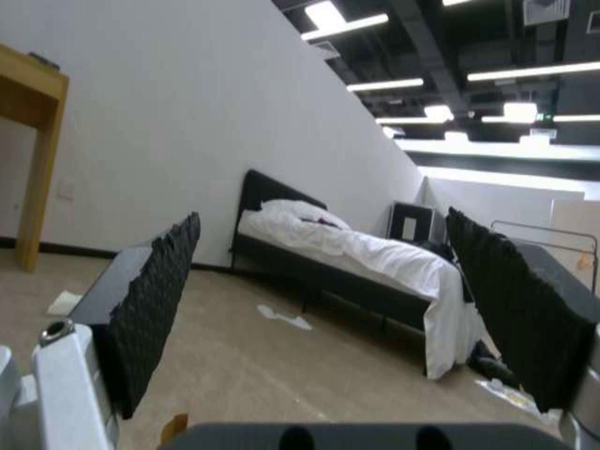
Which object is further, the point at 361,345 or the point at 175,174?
the point at 175,174

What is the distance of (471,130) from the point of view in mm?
7328

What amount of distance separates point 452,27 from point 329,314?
16.193 ft

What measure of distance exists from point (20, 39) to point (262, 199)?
193.2 centimetres

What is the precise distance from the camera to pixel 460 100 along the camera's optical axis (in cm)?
664.2

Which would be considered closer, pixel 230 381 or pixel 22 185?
pixel 230 381

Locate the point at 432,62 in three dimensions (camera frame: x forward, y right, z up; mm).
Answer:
(5704, 2453, 2287)

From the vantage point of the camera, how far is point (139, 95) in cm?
222.4

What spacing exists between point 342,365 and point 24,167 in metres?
2.05

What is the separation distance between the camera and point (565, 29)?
4.50 meters

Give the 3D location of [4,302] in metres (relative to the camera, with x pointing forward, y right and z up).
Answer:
(1.156, -1.140, -0.222)

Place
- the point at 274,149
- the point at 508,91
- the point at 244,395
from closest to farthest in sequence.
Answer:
the point at 244,395 → the point at 274,149 → the point at 508,91

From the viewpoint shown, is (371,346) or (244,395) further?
(371,346)

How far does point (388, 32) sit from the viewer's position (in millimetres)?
5706

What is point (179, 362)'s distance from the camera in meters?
1.12

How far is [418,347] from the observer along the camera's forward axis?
2306 mm

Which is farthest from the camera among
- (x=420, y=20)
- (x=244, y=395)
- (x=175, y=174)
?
(x=420, y=20)

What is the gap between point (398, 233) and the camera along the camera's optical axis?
545.4 cm

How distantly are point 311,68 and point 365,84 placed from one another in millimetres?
3961

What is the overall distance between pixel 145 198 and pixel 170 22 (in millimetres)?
1041

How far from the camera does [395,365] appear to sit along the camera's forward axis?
176.1cm

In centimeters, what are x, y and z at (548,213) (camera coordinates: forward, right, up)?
(502.7, 407.9, 14.1)

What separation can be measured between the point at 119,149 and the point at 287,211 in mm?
1421
